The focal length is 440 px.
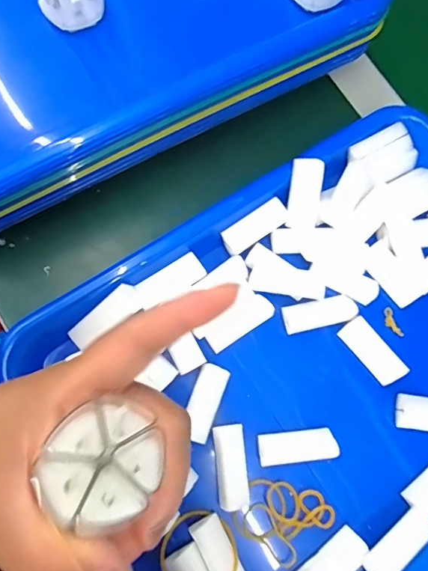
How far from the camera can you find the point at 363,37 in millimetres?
299

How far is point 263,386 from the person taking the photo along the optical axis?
0.279m

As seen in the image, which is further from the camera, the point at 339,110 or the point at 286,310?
the point at 339,110

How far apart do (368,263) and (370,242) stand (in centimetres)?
1.4

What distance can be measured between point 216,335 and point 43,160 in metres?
0.143

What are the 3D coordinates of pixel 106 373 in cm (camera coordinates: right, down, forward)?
(-3.9, 3.2, 15.9)

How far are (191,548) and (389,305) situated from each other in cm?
19.5

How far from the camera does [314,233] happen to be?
11.70 inches

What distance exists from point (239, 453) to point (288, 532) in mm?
55

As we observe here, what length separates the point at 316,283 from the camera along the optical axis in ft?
0.966

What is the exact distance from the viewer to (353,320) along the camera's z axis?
0.285 meters

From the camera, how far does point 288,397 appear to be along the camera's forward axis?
27.9 centimetres

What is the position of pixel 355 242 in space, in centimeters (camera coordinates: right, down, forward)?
(9.7, -2.9, 29.8)

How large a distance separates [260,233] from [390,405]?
14.0 cm

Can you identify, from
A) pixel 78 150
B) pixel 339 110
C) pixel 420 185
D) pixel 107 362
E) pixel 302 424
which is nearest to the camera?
pixel 107 362

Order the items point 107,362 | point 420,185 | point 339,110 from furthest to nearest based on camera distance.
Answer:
point 339,110 → point 420,185 → point 107,362

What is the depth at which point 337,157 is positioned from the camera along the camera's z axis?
0.304m

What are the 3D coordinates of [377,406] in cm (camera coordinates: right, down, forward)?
(10.5, 7.8, 28.1)

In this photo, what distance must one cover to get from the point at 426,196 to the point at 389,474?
0.622ft

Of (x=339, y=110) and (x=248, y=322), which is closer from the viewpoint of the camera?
(x=248, y=322)

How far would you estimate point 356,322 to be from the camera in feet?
0.933

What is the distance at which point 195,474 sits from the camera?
0.258m
